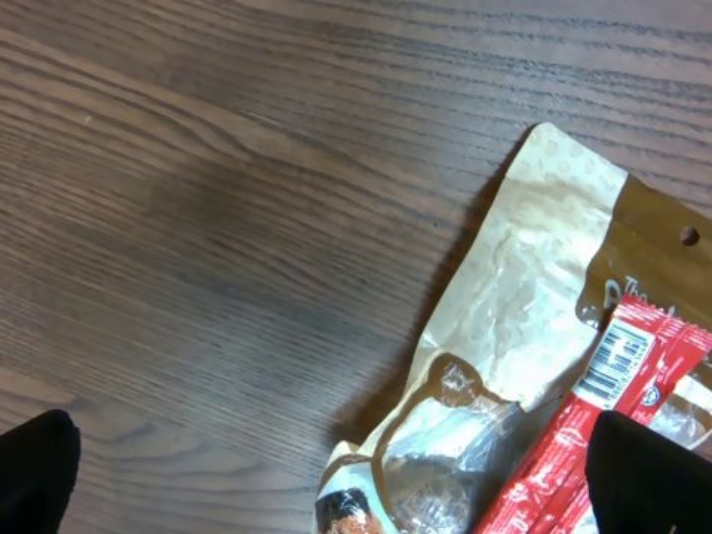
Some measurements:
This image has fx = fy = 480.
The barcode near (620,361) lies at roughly 7.1 inches from the camera.
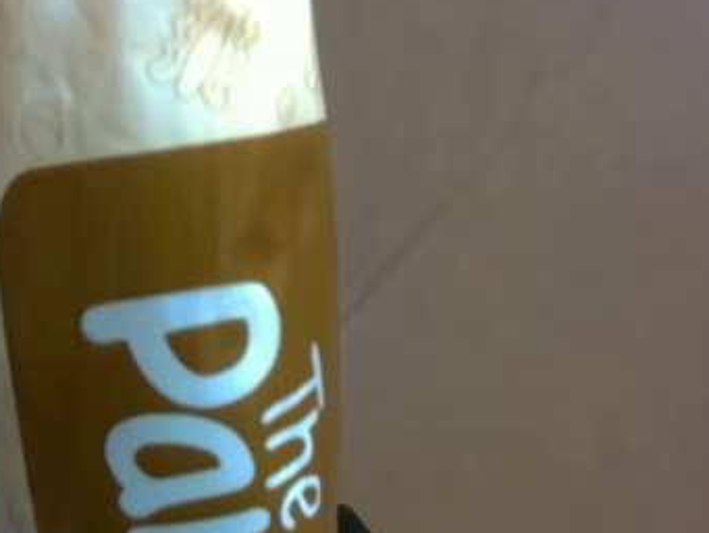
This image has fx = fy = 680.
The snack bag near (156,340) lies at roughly 2.1 inches from the camera.
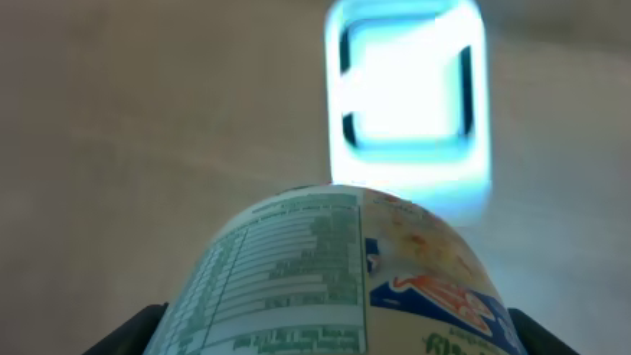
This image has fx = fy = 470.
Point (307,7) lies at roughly 14.7 inches from the camera.
